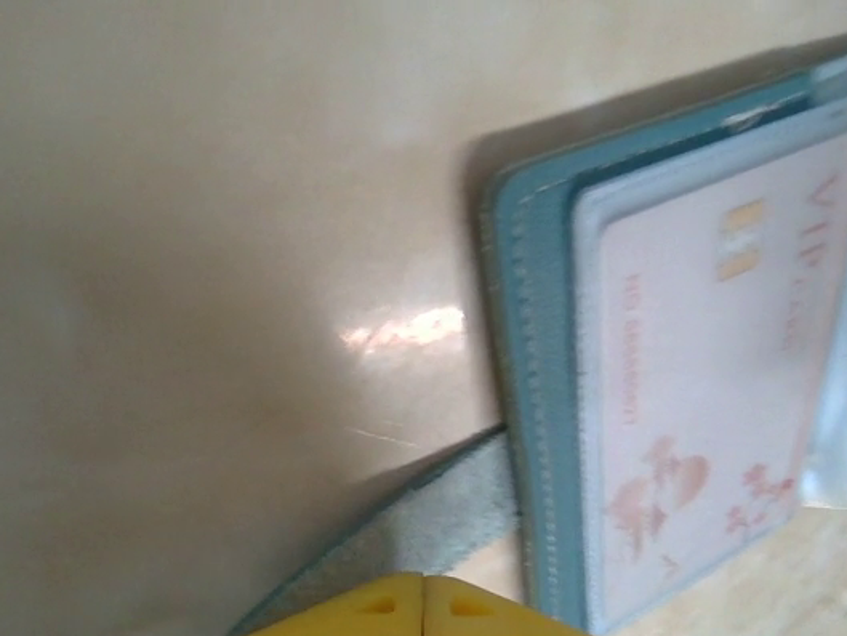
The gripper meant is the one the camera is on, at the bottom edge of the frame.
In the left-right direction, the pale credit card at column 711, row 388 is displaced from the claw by 51 millimetres to the right.
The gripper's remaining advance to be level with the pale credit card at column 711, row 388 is 30 millimetres.
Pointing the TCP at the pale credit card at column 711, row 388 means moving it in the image up.
